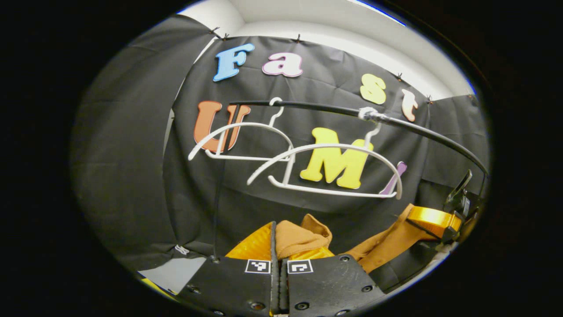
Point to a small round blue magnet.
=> not in the image
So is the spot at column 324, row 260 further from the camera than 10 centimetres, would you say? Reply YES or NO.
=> NO
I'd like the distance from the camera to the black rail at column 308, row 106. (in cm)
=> 28.3
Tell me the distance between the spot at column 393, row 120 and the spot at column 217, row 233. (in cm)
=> 103.4
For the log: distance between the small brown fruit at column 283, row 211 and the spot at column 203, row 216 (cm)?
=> no small brown fruit visible
